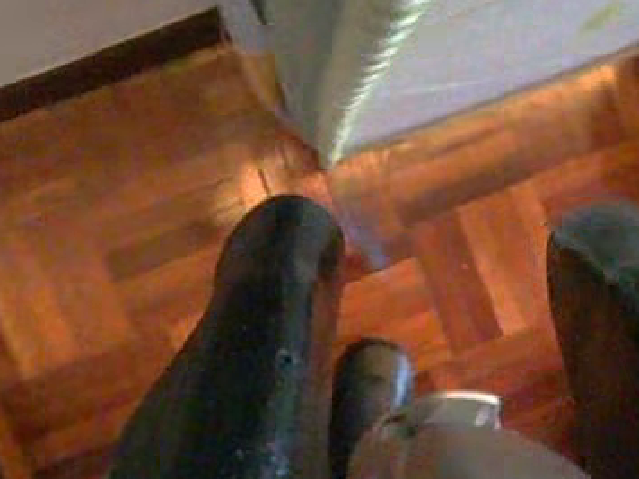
(1) Along the viewing direction, how far away is the spot at column 60, row 63, in inches? Answer in a sentence.
Solution: In this image, the depth of the spot at column 60, row 63 is roughly 22.6 inches.
(2) Estimate the camera's range to the spot at column 408, row 386. Give it in inches. Answer in a sentence.
Solution: From where the picture was taken, the spot at column 408, row 386 is about 25.3 inches away.
(3) Distance of the spot at column 616, row 142 from camera < 10 inches? Yes or no?
Solution: No.
(4) Range to the spot at column 157, row 216, in inches? Answer in a sentence.
Solution: Looking through the camera, the spot at column 157, row 216 is about 25.3 inches away.
(5) In this picture, how far from the camera is the spot at column 29, row 95, in inches? Answer in a sentence.
Solution: As far as I can tell, the spot at column 29, row 95 is 24.0 inches from the camera.
